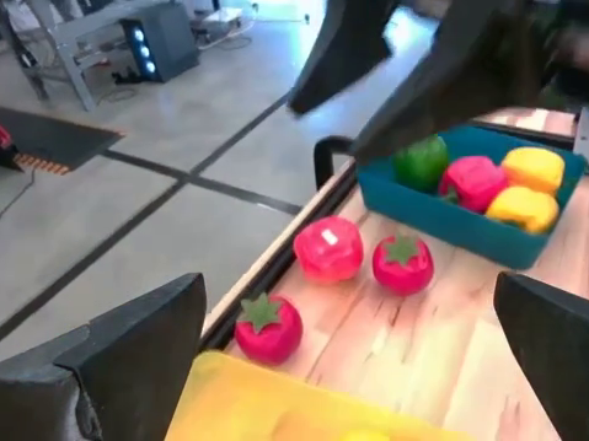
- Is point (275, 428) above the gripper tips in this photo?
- No.
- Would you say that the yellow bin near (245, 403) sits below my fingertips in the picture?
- Yes.
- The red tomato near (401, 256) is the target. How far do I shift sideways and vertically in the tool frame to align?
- The in-plane displacement from the gripper axis to the red tomato near (401, 256) amounts to 8.2 centimetres to the right and 12.2 centimetres down.
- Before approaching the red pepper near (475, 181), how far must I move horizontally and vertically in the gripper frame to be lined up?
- The alignment correction needed for the red pepper near (475, 181) in the gripper's frame is 19.0 centimetres to the right and 6.4 centimetres down.
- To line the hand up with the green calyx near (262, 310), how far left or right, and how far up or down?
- 6.1 centimetres to the left and 15.5 centimetres down.
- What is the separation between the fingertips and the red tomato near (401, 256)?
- Distance is 32.6 centimetres.
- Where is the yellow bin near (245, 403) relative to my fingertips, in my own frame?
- Approximately 7.6 centimetres to the left, 23.4 centimetres down and 19.9 centimetres forward.
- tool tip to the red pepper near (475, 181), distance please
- Looks like 43.8 centimetres.
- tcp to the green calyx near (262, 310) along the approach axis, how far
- 23.8 centimetres from the fingertips.
